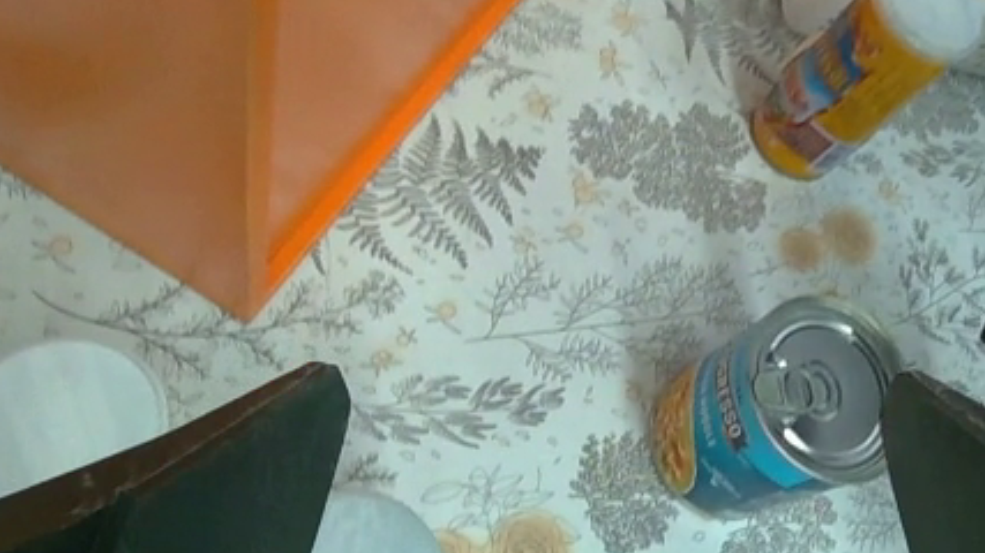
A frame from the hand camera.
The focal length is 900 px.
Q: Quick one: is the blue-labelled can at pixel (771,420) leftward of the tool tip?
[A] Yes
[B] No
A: B
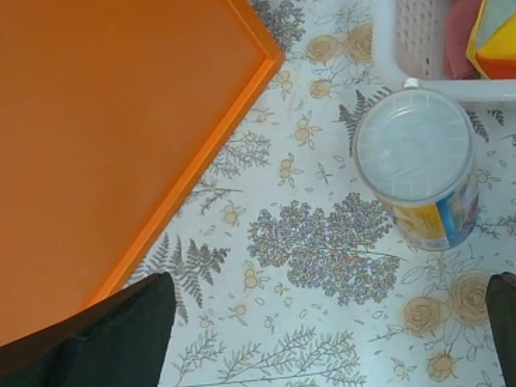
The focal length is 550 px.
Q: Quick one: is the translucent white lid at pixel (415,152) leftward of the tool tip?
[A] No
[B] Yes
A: A
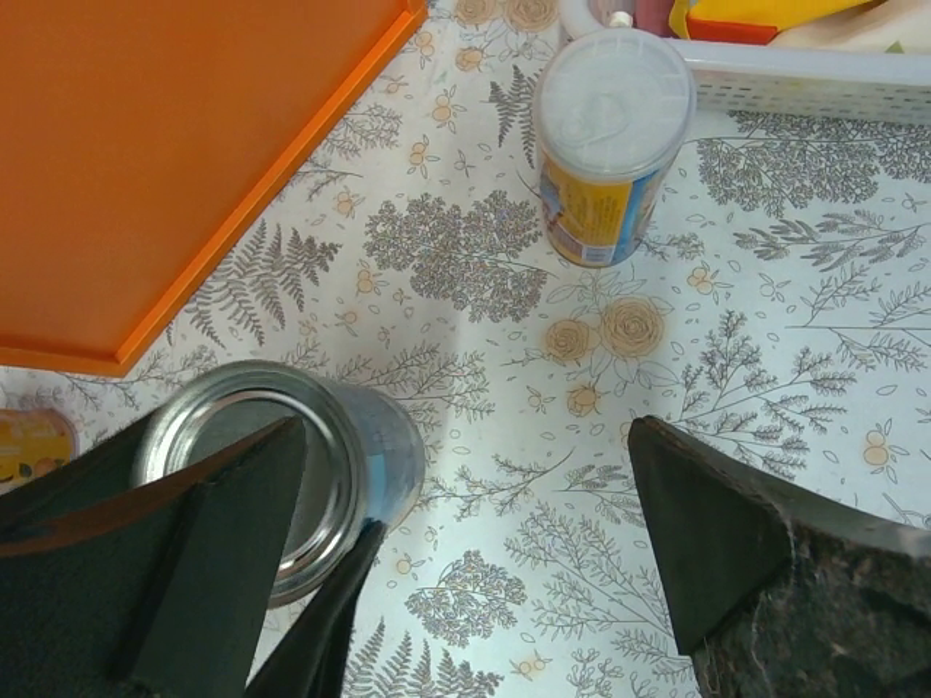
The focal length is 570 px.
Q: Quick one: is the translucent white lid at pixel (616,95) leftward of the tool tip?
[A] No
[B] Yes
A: A
